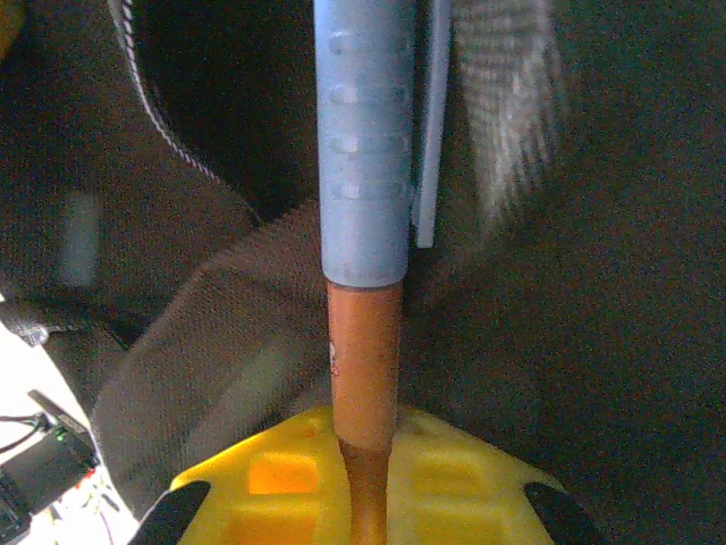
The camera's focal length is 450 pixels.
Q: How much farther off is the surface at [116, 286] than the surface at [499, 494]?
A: 61 millimeters
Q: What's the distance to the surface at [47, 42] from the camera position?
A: 120 millimeters
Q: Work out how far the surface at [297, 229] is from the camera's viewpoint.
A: 86 millimeters
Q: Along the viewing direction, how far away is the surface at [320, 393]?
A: 97 millimeters
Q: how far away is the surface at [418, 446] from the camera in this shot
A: 74 millimeters
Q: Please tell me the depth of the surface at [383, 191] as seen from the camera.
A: 63 millimeters
